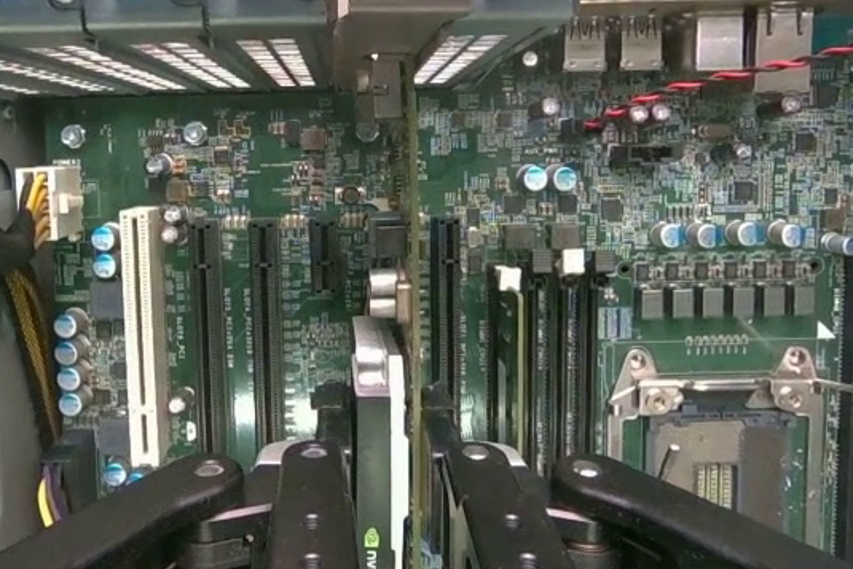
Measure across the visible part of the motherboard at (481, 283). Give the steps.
Real size: about 27.5 cm
Edges: (54, 260), (844, 303)
Size in the image = sqrt((844 - 54)^2 + (303 - 260)^2) = 791 px
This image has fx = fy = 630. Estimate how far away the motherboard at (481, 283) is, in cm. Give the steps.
Depth = focal length * real size / size in the image = 630 * 27.5 / 791 = 21.9 cm
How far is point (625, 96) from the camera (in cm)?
21.2
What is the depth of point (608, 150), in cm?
21.3
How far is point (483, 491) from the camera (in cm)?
9.1
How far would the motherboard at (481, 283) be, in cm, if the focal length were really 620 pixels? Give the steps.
Depth = focal length * real size / size in the image = 620 * 27.5 / 791 = 21.6 cm
